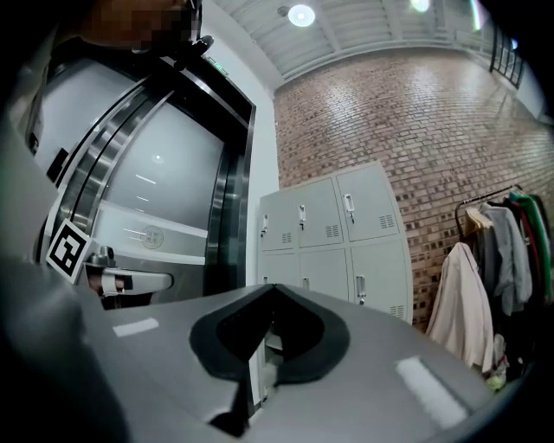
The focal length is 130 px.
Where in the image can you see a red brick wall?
(416,112)

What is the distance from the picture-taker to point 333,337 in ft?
0.132
